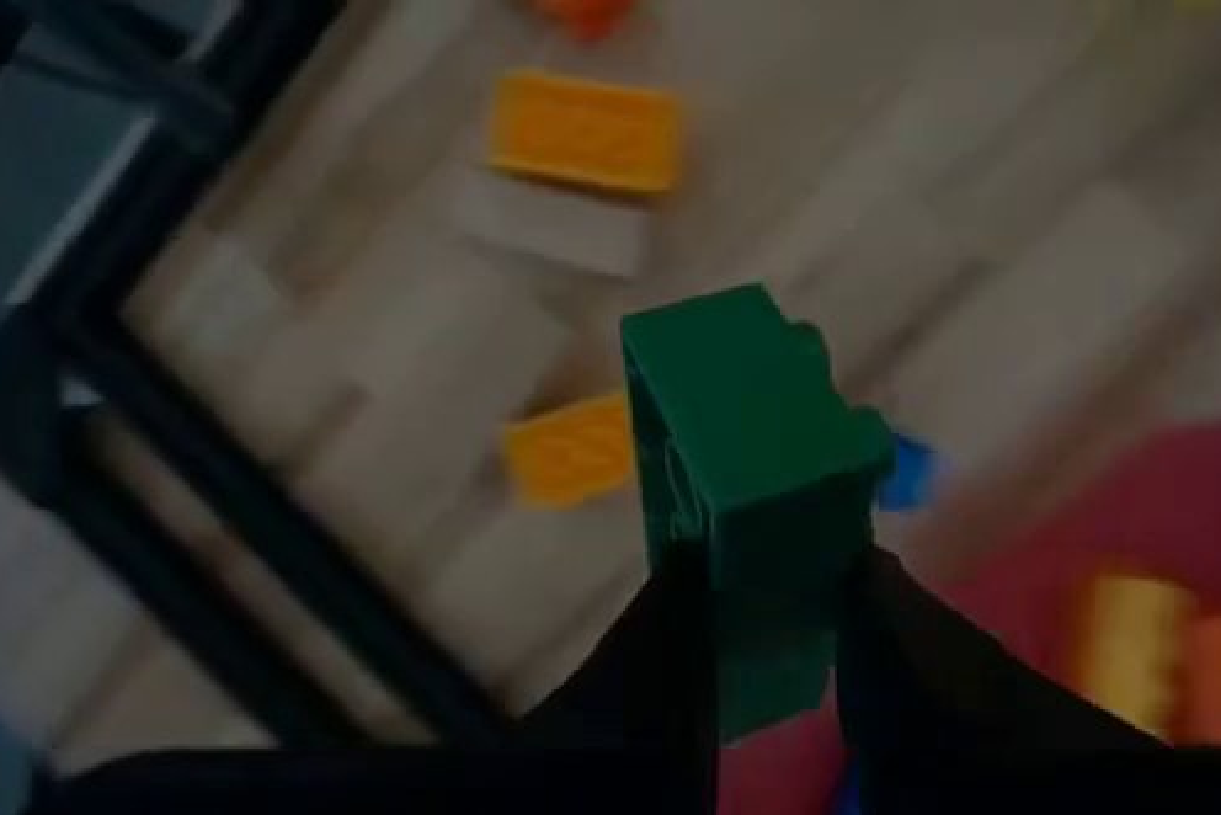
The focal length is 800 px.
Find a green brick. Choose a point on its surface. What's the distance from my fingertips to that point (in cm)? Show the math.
Where the fingertips would meet: at (780, 588), depth ≈ 11.0 cm
Green brick: at (752, 496), depth ≈ 8.5 cm
Forward = object depth − fingertip depth = 8.5 − 11.0 = -2.5 cm
Right of the fingertips ≈ -0.5 cm
Down from the fingertips ≈ -1.4 cm
Total distance = √(forward² + right² + down²) = √((-2.5)² + (-0.5)² + (-1.4)²) = 2.9 cm
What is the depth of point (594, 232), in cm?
28.6
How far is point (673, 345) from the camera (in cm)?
9.9
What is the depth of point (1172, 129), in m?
0.268
